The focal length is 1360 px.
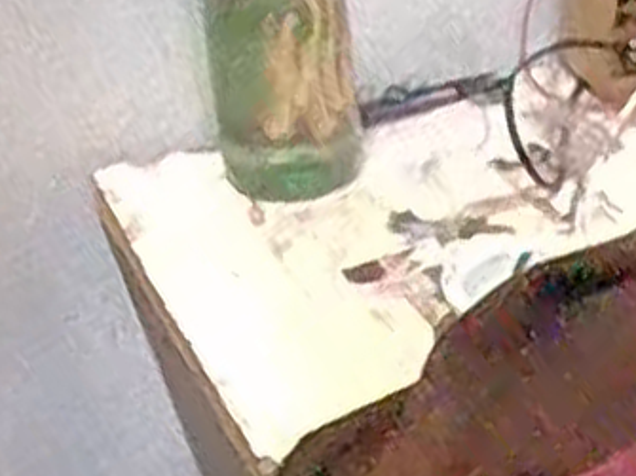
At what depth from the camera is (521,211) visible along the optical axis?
67.9cm

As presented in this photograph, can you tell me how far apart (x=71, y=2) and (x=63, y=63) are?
48 millimetres

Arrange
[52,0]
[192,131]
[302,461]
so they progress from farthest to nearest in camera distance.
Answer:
[192,131] → [52,0] → [302,461]

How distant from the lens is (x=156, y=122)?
2.515 feet

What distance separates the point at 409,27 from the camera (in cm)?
82.6

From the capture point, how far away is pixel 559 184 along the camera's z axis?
0.700 m

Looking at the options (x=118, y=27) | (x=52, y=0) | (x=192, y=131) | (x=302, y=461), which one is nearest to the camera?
(x=302, y=461)

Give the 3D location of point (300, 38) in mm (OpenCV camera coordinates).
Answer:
(-8, -97, 671)

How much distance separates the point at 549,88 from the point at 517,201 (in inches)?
5.02

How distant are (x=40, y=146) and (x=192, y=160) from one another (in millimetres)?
98

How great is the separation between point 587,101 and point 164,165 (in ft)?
0.810

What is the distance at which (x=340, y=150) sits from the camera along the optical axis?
72.4 cm

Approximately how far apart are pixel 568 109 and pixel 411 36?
111 millimetres

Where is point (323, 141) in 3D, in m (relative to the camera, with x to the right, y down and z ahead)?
(0.003, -0.050, 0.710)

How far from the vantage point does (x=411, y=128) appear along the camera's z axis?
77.7 cm

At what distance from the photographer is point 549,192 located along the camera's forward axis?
693 millimetres

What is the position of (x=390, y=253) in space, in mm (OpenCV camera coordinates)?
(35, 7, 670)

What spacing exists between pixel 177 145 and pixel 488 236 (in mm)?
211

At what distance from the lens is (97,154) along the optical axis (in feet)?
2.476

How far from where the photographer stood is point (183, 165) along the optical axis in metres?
0.787

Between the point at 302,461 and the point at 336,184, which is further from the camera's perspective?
the point at 336,184

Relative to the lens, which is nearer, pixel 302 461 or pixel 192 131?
pixel 302 461
